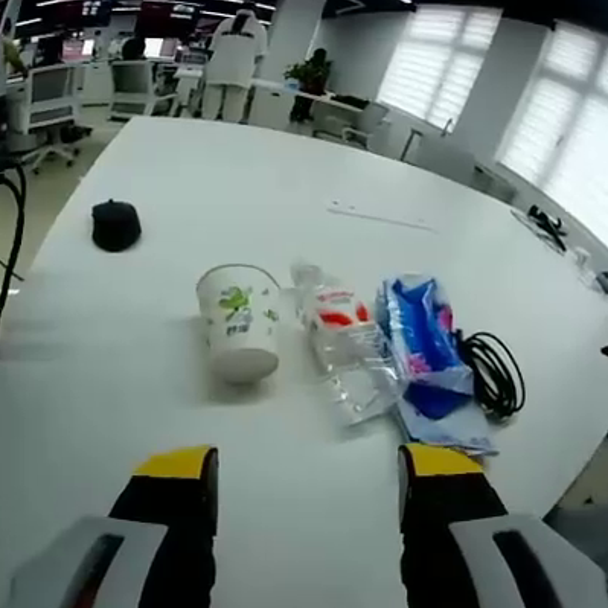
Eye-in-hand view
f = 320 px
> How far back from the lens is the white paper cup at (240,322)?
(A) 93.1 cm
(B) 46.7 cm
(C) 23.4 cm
C
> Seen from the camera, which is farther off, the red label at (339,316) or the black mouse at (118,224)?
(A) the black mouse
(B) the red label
A
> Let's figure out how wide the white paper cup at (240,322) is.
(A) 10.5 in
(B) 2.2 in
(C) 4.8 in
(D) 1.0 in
B
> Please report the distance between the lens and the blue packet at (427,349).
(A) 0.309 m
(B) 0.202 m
A
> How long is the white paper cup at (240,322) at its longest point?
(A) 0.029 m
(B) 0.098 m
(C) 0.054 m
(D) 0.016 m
B
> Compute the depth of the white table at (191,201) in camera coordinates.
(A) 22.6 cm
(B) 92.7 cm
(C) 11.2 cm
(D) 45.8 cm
D
